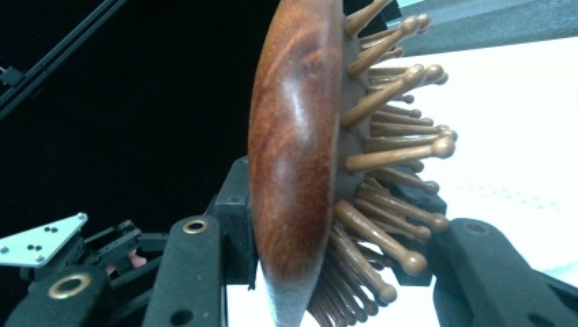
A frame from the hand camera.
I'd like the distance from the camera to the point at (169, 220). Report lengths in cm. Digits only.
122.6
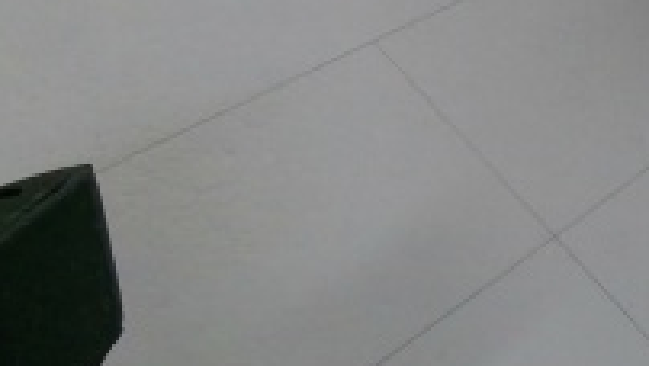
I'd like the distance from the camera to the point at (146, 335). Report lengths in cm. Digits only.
18.5
